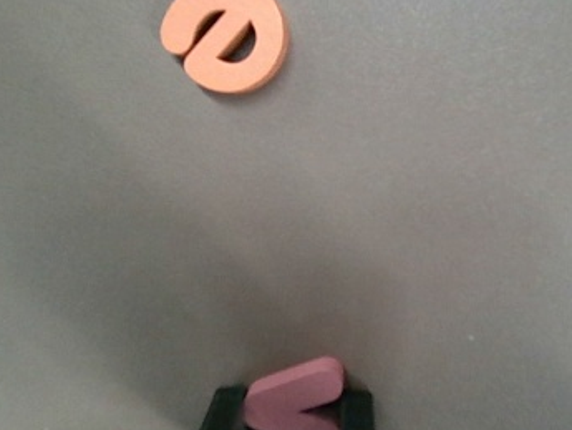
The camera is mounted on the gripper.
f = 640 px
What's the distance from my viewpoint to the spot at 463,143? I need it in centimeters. Roughly 14.2 cm.
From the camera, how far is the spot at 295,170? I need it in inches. Roughly 5.9 in.
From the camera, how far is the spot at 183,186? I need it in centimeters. Roughly 15.4 cm.
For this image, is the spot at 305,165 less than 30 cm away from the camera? Yes.
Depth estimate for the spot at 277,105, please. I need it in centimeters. Roughly 14.7 cm.
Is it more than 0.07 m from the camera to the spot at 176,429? Yes.
